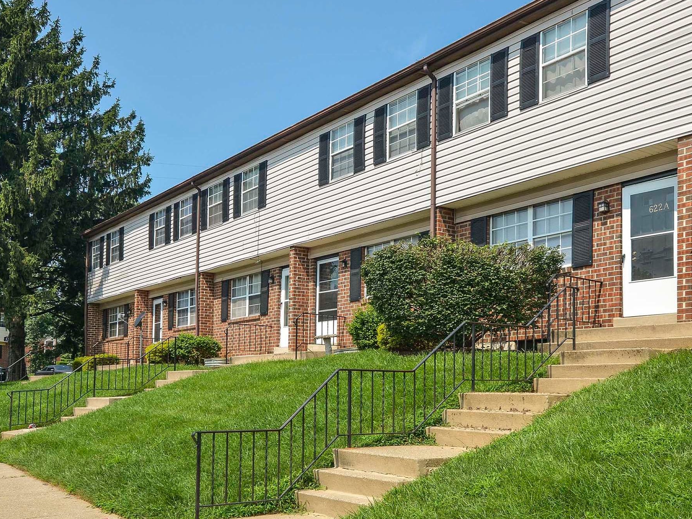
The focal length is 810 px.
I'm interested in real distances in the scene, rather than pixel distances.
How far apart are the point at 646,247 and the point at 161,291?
66.1ft

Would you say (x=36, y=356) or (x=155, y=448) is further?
(x=36, y=356)

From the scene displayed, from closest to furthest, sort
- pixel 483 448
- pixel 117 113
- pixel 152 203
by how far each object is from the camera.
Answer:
pixel 483 448 < pixel 152 203 < pixel 117 113

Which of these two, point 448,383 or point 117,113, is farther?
point 117,113

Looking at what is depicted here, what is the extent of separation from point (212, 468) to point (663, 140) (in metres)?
8.16

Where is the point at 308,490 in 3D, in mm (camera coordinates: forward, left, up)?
(8156, 380, -2322)

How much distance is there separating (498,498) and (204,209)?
20.8m

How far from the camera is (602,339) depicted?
1101 centimetres

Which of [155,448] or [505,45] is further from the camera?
[505,45]

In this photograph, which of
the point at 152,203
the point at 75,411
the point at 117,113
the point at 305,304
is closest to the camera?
the point at 75,411

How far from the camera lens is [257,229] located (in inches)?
888

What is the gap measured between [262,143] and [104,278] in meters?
13.7

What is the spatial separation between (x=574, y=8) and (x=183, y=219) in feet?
54.5

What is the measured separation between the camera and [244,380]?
47.7 feet

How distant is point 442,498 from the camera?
649 cm

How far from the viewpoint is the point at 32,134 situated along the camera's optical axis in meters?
32.3

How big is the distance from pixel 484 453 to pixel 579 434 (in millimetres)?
958

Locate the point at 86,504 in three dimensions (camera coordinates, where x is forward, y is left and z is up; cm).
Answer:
(956, 304, -287)

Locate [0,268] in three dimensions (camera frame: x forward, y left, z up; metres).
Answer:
(30.37, 12.81, -0.32)

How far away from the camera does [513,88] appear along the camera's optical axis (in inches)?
578

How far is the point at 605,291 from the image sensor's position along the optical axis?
1299cm

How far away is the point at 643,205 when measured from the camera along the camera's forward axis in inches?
499

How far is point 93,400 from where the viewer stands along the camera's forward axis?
54.6 ft
